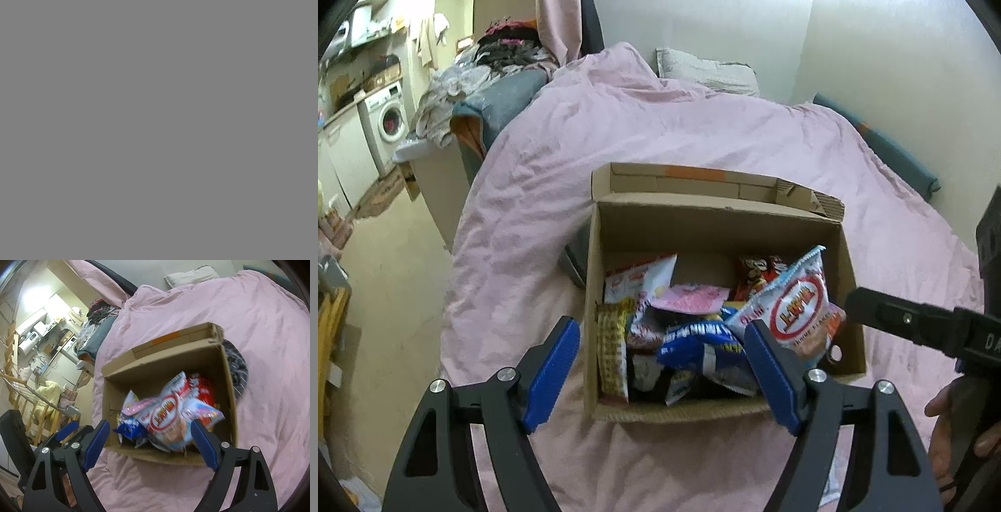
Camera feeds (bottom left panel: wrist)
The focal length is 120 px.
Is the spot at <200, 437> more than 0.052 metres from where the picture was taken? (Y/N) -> Y.
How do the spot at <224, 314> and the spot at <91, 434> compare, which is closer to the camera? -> spot at <91, 434>
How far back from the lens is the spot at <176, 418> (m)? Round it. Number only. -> 0.16
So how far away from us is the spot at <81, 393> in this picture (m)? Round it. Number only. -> 1.91
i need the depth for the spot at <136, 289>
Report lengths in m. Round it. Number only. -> 0.87
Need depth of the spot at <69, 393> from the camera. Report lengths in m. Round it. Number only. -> 1.88
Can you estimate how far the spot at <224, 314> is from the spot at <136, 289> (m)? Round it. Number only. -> 0.95
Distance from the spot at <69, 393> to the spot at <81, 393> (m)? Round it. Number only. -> 0.29
